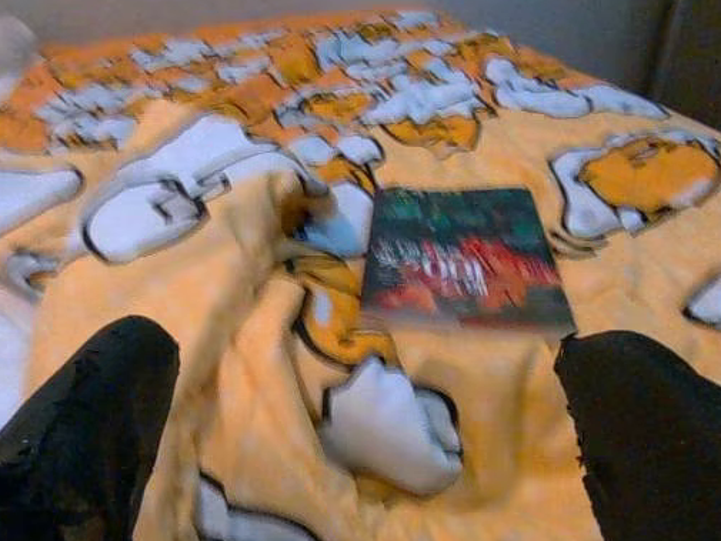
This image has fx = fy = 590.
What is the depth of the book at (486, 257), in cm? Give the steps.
Physical span ≈ 12.8 cm
Opposite edges: (367, 250), (553, 262)
Apparent span = sqrt((553 - 367)^2 + (262 - 250)^2) = 186 px
Distance = focal length * physical span / apparent span = 590 * 12.8 / 186 = 40.6 cm
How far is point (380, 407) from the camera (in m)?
0.297
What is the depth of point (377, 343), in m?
0.326
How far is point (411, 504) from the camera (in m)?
0.290
